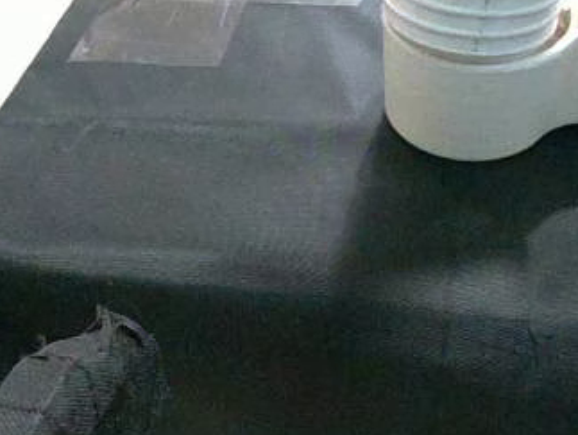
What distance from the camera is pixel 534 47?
18.6cm

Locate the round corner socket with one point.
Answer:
(469, 110)

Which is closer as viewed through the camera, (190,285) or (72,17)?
(190,285)

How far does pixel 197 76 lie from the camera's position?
0.22 metres

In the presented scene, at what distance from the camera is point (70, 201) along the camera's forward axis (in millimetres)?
193

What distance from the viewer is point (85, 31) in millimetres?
246

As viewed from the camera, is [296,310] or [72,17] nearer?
[296,310]

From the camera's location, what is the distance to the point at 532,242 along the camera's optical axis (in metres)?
0.18

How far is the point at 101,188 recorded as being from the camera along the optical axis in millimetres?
195

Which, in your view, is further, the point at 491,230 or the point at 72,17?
the point at 72,17

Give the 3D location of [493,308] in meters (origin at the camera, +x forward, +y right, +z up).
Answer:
(0.171, 0.049, -0.022)

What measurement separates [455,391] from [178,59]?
0.13 metres

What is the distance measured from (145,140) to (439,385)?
10.3cm

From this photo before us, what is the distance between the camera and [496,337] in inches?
6.65

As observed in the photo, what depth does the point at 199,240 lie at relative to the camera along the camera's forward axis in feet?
0.60

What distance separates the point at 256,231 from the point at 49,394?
0.11 metres

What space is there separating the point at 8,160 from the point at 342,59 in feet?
0.33

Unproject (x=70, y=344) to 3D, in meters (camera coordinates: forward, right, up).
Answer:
(0.090, -0.027, -0.016)
